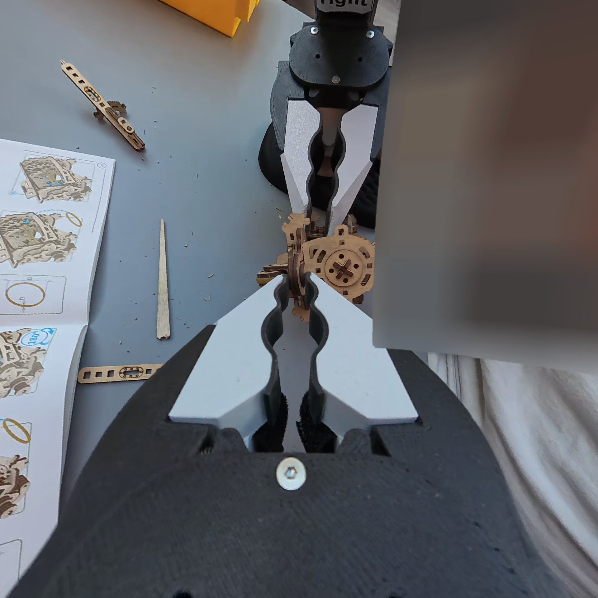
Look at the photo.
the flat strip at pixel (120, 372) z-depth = 16.4 cm
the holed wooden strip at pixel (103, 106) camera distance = 22.3 cm
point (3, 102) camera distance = 20.7 cm
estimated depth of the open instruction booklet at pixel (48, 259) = 17.0 cm
